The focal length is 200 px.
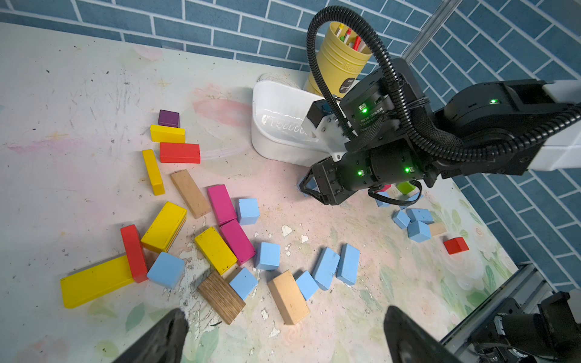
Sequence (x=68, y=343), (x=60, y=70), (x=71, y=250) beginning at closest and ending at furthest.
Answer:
(x=68, y=343)
(x=71, y=250)
(x=60, y=70)

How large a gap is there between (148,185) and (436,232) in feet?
1.959

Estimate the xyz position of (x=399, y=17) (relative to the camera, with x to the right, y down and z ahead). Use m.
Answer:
(0.359, -0.514, 0.630)

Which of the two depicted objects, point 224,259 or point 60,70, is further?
point 60,70

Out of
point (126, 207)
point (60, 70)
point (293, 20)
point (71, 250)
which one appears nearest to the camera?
point (71, 250)

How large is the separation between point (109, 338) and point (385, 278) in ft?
1.336

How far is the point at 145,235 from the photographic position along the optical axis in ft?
0.815

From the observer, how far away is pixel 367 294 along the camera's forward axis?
0.348 metres

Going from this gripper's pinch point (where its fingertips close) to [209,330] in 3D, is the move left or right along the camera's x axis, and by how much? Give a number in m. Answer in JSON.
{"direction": "left", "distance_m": 0.091}

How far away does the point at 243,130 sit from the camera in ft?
1.374

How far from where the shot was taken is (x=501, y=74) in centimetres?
56.8

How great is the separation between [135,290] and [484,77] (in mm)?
951

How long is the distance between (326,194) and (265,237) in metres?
0.116

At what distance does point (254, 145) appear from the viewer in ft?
1.315

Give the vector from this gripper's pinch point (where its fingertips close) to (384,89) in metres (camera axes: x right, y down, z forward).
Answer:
(0.091, -0.139, 0.089)

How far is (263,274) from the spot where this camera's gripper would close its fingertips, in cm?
21.6

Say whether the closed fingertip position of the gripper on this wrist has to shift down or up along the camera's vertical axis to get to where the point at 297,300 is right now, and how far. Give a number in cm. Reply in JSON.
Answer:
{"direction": "down", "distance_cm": 8.3}

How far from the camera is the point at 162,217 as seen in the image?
0.867ft

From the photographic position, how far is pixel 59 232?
0.790 ft

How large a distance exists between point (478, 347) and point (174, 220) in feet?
1.834

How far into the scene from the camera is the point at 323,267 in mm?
327

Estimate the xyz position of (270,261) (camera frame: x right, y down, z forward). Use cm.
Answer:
(-2.0, 8.8, 28.7)

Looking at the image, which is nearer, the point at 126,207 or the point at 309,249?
the point at 126,207

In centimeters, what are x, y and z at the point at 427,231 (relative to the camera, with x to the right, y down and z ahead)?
(31.0, 7.5, 43.9)

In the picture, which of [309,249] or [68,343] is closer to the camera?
[68,343]

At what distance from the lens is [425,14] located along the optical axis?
655 mm

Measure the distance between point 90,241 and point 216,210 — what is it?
0.151 meters
